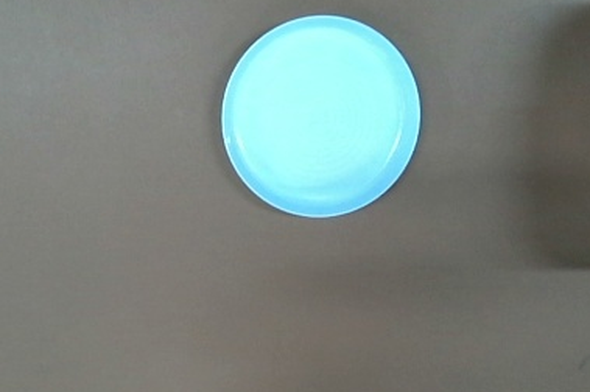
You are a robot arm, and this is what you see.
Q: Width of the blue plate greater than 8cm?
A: Yes
